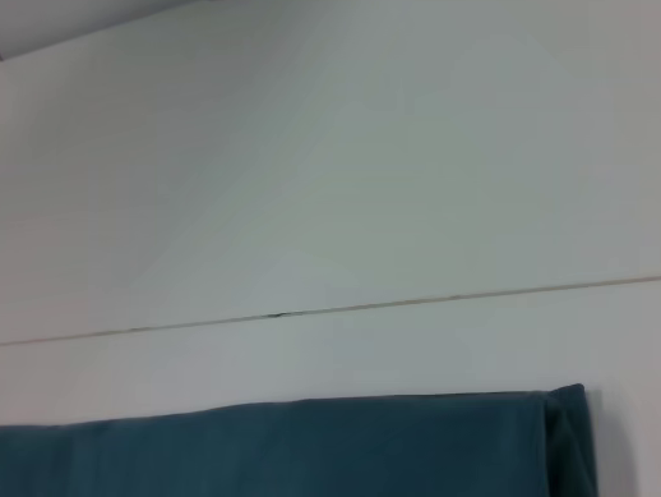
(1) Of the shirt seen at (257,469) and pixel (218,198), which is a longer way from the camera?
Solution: Pixel (218,198).
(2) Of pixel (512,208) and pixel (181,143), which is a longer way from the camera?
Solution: Pixel (181,143).
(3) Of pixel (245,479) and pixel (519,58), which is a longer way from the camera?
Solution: Pixel (519,58).
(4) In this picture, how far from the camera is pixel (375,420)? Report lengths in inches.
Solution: I'd say 14 inches.
